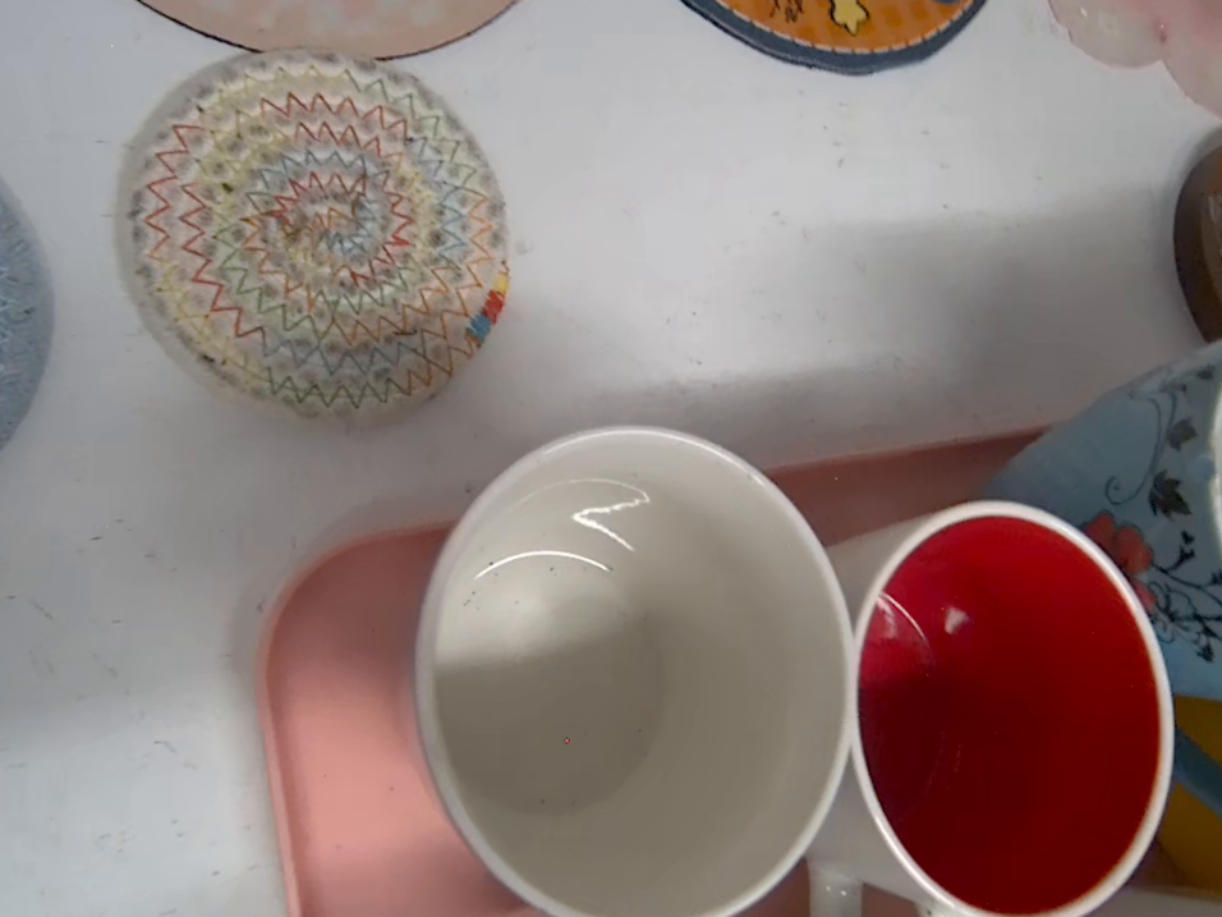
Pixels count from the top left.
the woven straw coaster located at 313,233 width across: 10.5 cm
